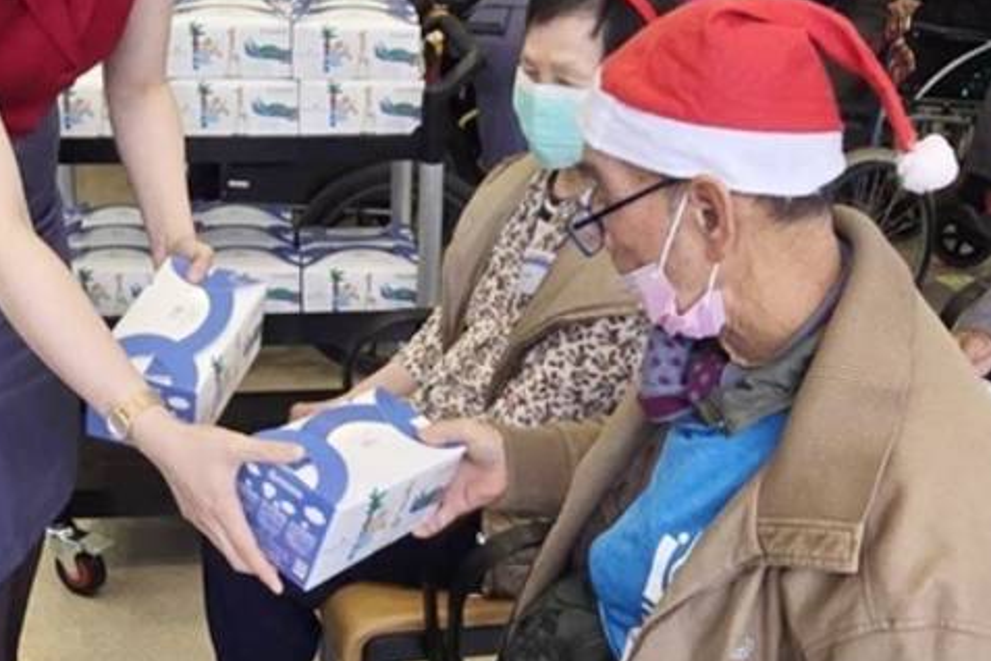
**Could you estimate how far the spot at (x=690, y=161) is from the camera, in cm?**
129.1 cm

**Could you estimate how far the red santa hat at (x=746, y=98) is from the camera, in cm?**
126.9 cm

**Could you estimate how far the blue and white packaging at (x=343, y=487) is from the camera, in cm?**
139.7 cm

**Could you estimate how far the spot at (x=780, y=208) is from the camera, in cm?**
130.1 cm

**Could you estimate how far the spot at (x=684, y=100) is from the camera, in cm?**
128.6 cm

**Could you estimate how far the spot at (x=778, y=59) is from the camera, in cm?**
128.6 cm

